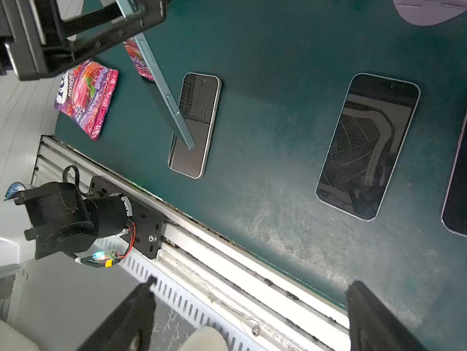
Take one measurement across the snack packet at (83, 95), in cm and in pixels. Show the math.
Actual size ≈ 11.8 cm
Endpoints: (75, 121), (95, 62)
Size in pixels = sqrt((95 - 75)^2 + (121 - 62)^2) = 62 px
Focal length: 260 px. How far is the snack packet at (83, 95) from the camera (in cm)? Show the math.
Distance = focal length * actual size / size in pixels = 260 * 11.8 / 62 = 49.5 cm
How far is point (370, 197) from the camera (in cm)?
29.0
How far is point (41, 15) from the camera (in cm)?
13.1
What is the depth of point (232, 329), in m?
0.358
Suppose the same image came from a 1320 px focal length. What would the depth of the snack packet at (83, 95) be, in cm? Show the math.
Distance = focal length * actual size / size in pixels = 1320 * 11.8 / 62 = 251.2 cm
